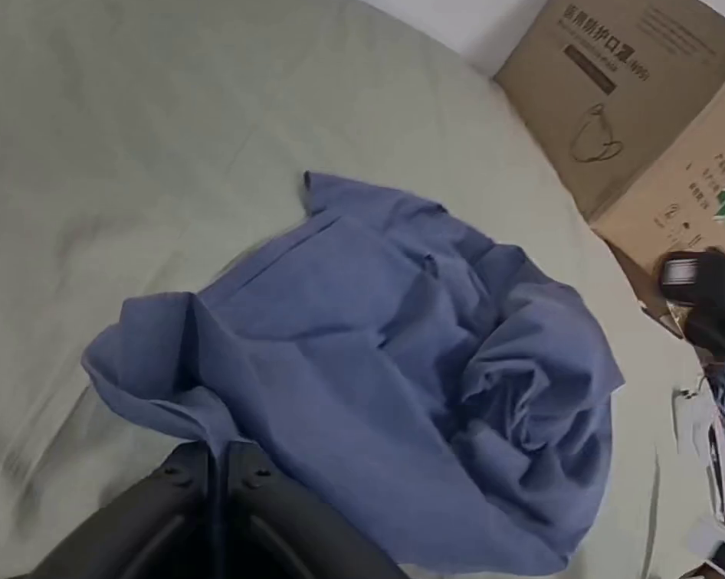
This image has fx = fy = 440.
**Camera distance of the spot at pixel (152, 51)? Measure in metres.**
About 0.343 metres.

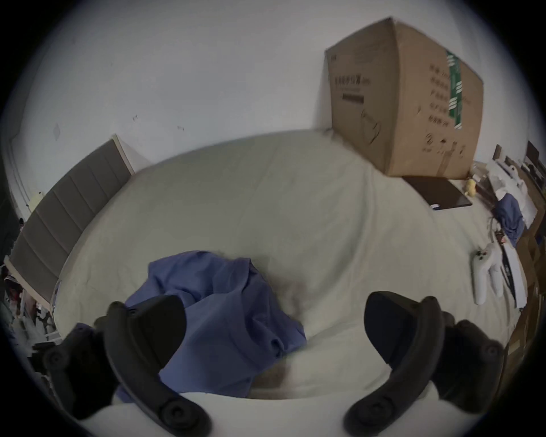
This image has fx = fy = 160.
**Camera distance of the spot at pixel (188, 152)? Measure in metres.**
About 0.874 metres.

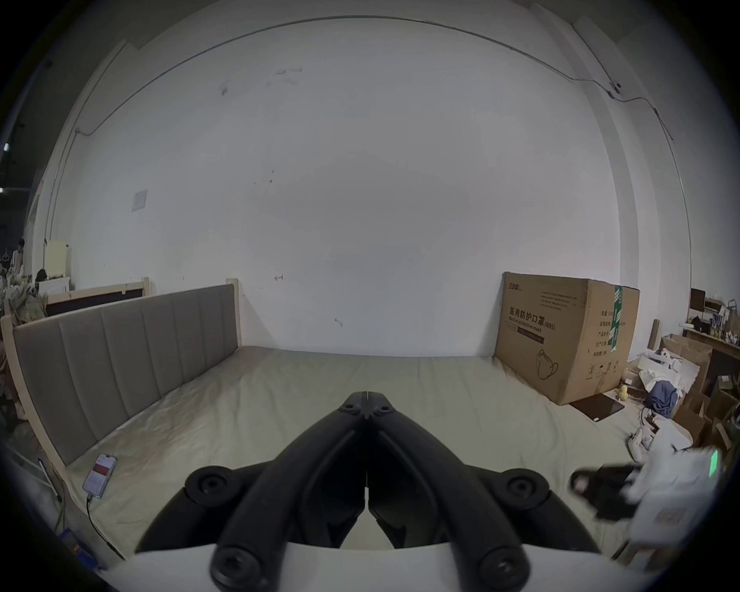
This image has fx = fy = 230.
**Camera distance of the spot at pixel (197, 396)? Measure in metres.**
About 0.585 metres.

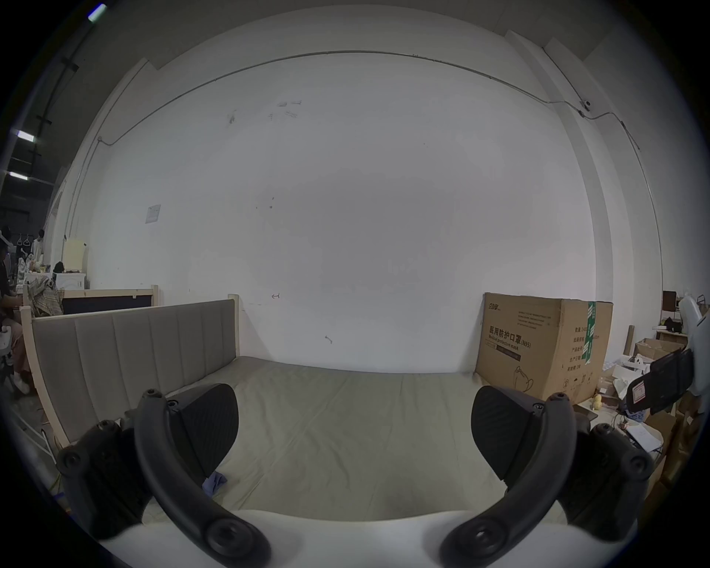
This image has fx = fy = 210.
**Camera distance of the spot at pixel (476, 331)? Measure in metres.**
About 1.134 metres.

